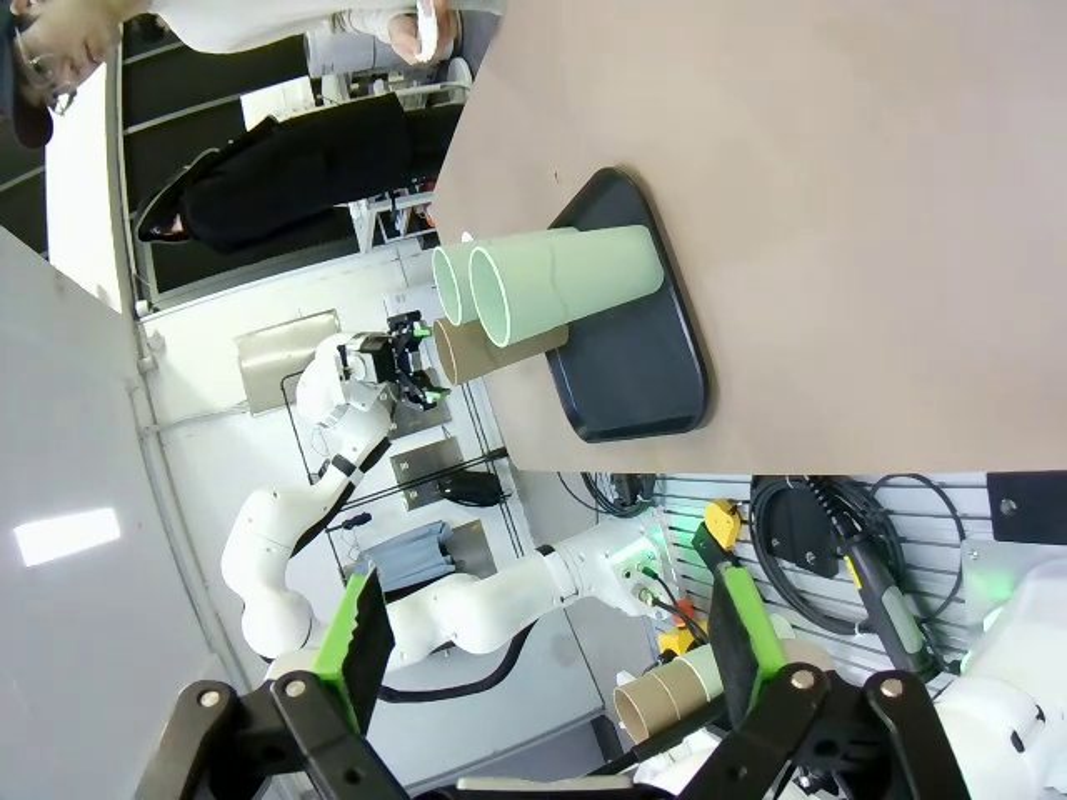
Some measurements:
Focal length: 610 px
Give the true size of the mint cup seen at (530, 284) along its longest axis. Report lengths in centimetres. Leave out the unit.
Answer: 16.9
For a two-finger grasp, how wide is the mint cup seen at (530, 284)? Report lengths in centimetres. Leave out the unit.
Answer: 7.2
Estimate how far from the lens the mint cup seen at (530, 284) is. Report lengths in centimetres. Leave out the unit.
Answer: 47.0
